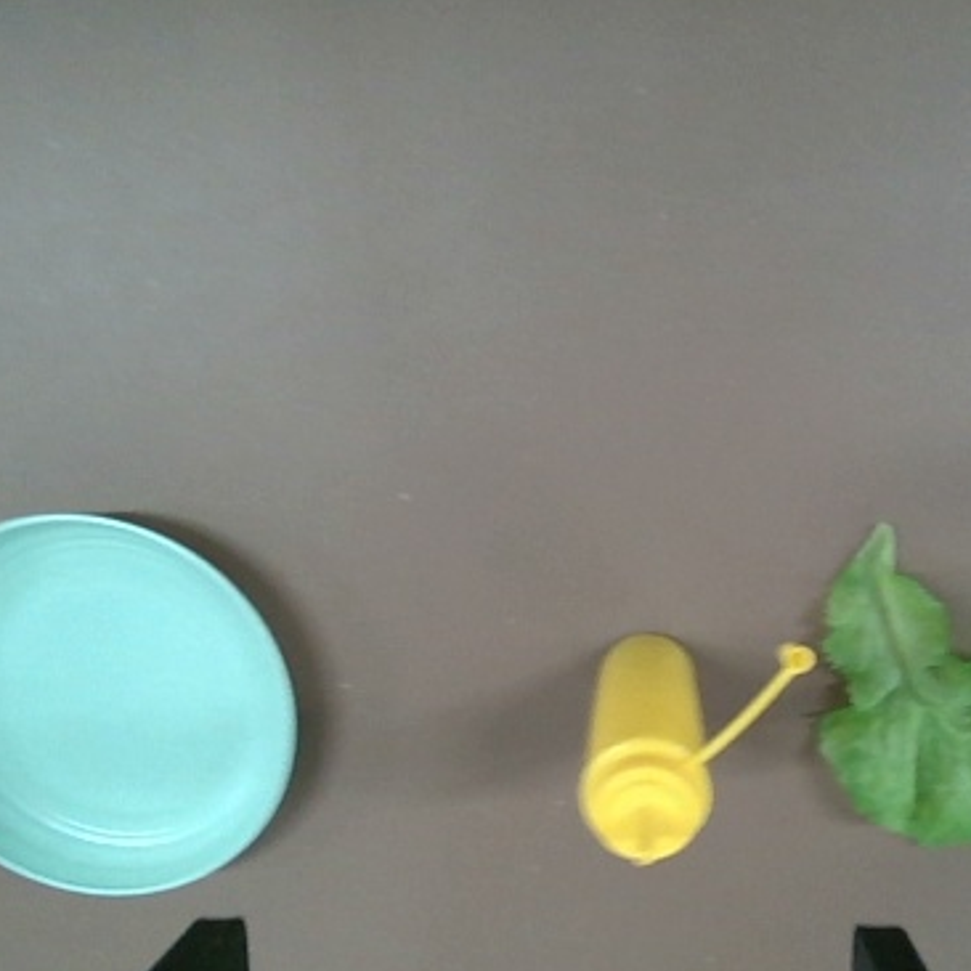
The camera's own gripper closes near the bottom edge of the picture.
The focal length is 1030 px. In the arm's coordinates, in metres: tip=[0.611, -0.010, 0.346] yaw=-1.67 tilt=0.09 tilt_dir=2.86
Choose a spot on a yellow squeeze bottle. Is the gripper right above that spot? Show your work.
Yellow squeeze bottle: pixel (648, 797)
Spot straight below the gripper: (609, 551)
Error right in the picture ≈ 0.016 m
Error up in the picture ≈ -0.063 m
Picture right, in the arm's axes = (cos(yaw), sin(yaw)) = (cos(-1.67), sin(-1.67)) = (-0.099, -0.995)
Picture up, in the arm's axes = (-sin(yaw), cos(yaw)) = (0.995, -0.099)
Move = error right · picture right + error up · picture up = 0.016 · (-0.099, -0.995) + (-0.063) · (0.995, -0.099) = (-0.064, -0.010) m
Target = tip + move = (0.611, -0.010) + (-0.064, -0.010) = (0.547, -0.020) m
Distance to move = √((-0.064)² + (-0.010)²) = 0.065 m
Lined up (within 0.02 m)? 0.065 ≥ 0.02, so no
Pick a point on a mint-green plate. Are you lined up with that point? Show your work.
Mint-green plate: pixel (94, 709)
Spot straight below the gripper: (609, 551)
Error right in the picture ≈ -0.263 m
Error up in the picture ≈ -0.077 m
Picture right, in the arm's axes = (cos(yaw), sin(yaw)) = (cos(-1.67), sin(-1.67)) = (-0.099, -0.995)
Picture up, in the arm's axes = (-sin(yaw), cos(yaw)) = (0.995, -0.099)
Move = error right · picture right + error up · picture up = -0.263 · (-0.099, -0.995) + (-0.077) · (0.995, -0.099) = (-0.051, 0.269) m
Target = tip + move = (0.611, -0.010) + (-0.051, 0.269) = (0.560, 0.259) m
Distance to move = √((-0.051)² + 0.269²) = 0.274 m
Lined up (within 0.02 m)? 0.274 ≥ 0.02, so no
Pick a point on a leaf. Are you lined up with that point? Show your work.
Leaf: pixel (943, 741)
Spot straight below the gripper: (609, 551)
Error right in the picture ≈ 0.167 m
Error up in the picture ≈ -0.098 m
Picture right, in the arm's axes = (cos(yaw), sin(yaw)) = (cos(-1.67), sin(-1.67)) = (-0.099, -0.995)
Picture up, in the arm's axes = (-sin(yaw), cos(yaw)) = (0.995, -0.099)
Move = error right · picture right + error up · picture up = 0.167 · (-0.099, -0.995) + (-0.098) · (0.995, -0.099) = (-0.114, -0.156) m
Target = tip + move = (0.611, -0.010) + (-0.114, -0.156) = (0.497, -0.166) m
Distance to move = √((-0.114)² + (-0.156)²) = 0.193 m
Lined up (within 0.02 m)? 0.193 ≥ 0.02, so no
